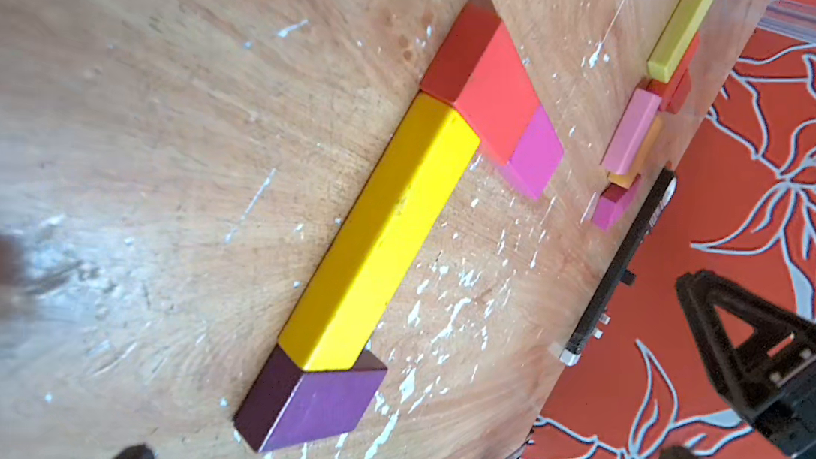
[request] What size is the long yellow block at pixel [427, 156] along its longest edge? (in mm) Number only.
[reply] 89
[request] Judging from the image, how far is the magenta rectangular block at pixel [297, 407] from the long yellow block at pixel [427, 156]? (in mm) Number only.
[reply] 87
